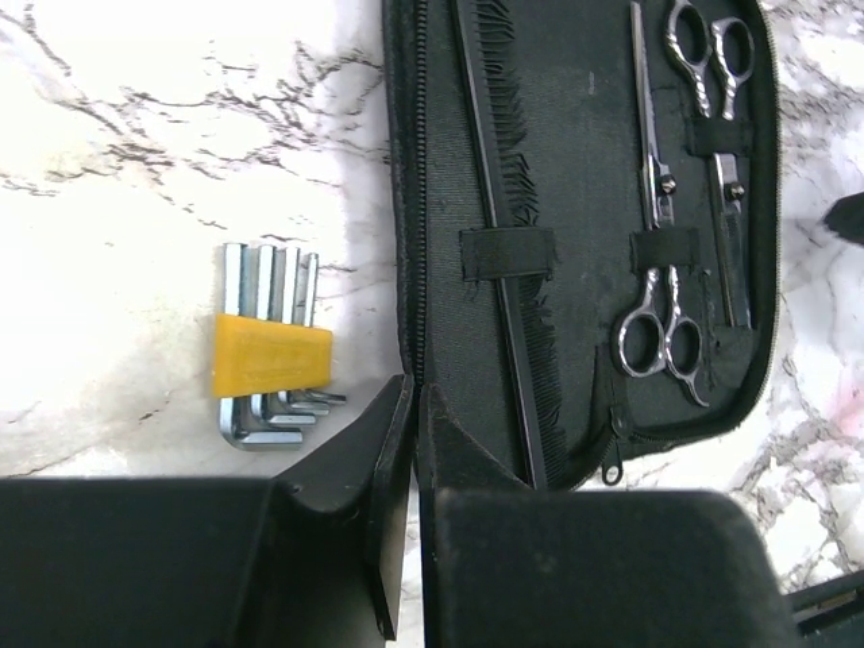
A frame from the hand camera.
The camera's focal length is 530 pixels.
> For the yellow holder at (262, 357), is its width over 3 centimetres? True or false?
False.
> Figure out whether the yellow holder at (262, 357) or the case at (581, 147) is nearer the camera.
The yellow holder, by the look of it.
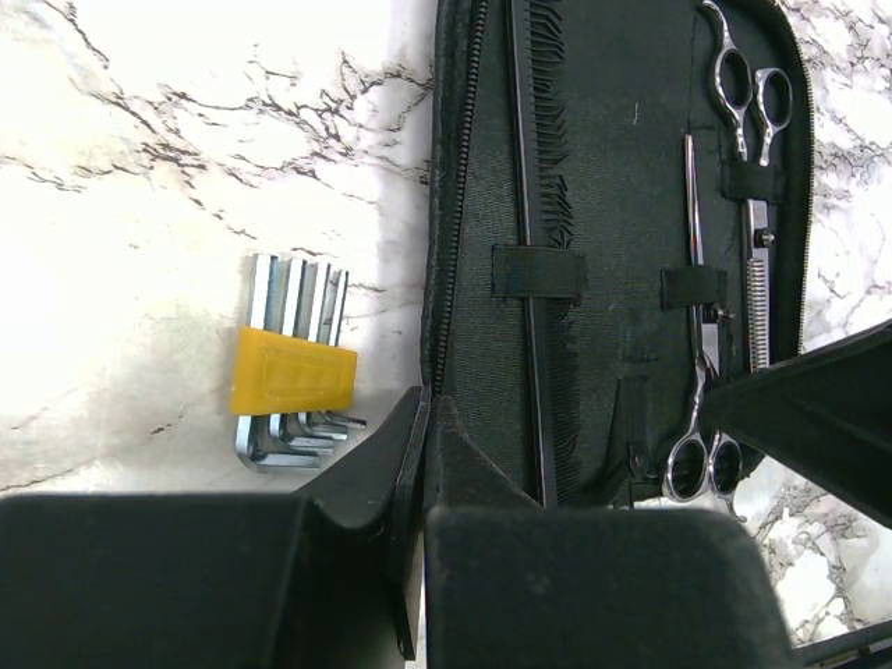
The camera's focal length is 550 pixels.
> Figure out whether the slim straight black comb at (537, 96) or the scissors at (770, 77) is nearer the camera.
The slim straight black comb, by the look of it.
